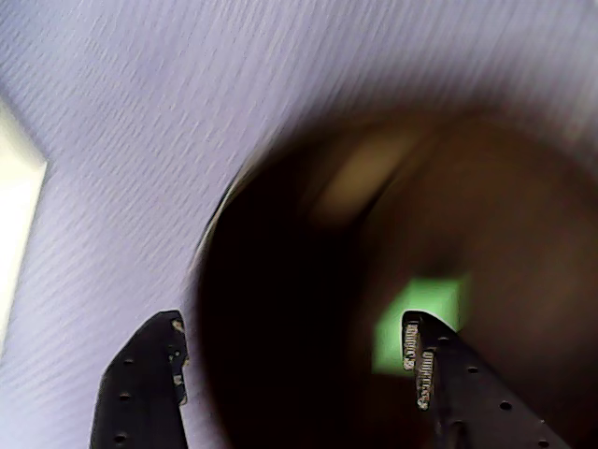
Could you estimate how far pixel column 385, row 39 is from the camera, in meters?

Approximately 0.212 m.

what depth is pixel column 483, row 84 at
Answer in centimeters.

I'd say 20.6 cm.

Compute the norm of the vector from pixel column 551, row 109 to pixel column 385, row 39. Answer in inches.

About 3.1 in apart.

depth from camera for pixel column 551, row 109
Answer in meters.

Somewhere near 0.196 m.

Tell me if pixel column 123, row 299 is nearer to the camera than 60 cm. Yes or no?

Yes.

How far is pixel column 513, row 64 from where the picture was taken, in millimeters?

Approximately 201 mm.

